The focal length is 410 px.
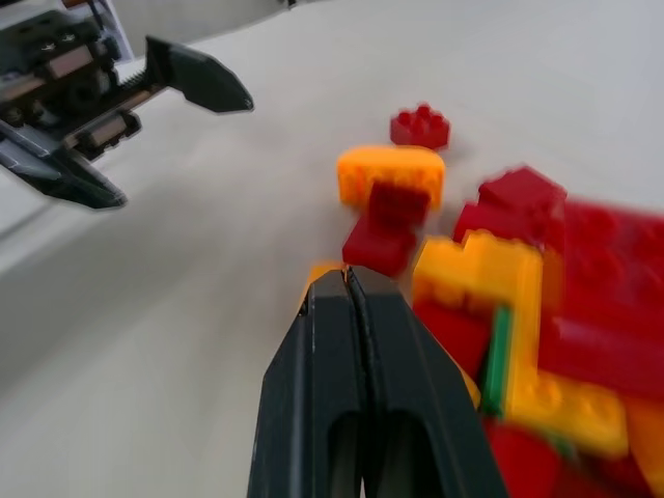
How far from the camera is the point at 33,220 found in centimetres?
28.5

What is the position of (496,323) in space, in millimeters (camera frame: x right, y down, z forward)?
(60, 26, 143)

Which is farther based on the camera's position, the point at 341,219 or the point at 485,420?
the point at 341,219

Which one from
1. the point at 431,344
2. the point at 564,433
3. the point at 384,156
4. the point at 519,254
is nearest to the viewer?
the point at 431,344

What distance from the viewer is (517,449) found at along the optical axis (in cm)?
12.0

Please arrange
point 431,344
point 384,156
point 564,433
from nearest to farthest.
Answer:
point 431,344 < point 564,433 < point 384,156

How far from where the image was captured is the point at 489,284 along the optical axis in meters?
0.152

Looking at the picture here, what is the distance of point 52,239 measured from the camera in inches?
10.50

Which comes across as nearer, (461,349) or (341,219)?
(461,349)

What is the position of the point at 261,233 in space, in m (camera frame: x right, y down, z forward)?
(-0.037, -0.009, 0.237)

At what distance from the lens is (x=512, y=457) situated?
0.119 metres

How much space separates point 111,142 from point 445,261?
0.186m

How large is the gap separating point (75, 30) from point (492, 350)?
0.226 m

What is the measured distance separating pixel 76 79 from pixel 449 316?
20.3cm

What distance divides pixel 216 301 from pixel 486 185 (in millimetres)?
149

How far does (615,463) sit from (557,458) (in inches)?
0.59

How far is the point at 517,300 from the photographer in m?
0.144

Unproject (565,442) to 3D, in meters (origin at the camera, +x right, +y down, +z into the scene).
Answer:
(0.069, 0.056, 0.117)

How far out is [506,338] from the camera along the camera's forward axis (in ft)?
0.445

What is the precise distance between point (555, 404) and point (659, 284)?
0.044m

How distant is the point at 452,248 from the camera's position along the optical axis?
0.168 meters

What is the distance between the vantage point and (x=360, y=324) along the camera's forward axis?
0.231 feet

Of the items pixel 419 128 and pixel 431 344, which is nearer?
pixel 431 344
